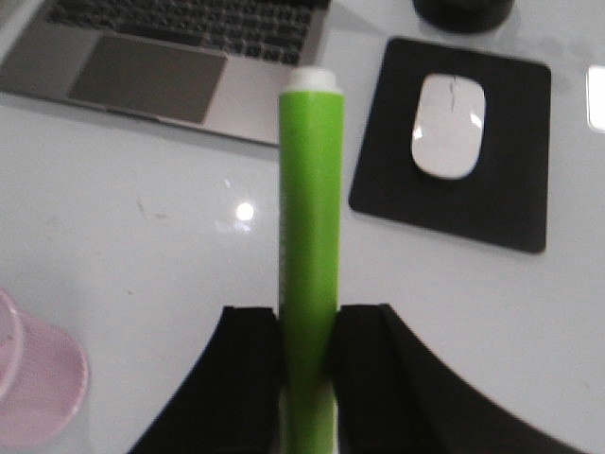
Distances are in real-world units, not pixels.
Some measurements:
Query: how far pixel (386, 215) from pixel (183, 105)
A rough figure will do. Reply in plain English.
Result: They're about 9 inches apart.
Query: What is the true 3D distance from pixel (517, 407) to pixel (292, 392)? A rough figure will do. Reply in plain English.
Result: Just about 11 inches.
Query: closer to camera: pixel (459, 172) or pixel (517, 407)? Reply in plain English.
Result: Looks like pixel (517, 407).
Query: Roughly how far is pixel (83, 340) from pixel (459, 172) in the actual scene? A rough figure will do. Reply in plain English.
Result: Looks like 13 inches.
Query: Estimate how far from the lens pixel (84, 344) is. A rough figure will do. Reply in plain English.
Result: Somewhere near 14 inches.
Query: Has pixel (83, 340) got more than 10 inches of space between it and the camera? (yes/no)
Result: Yes
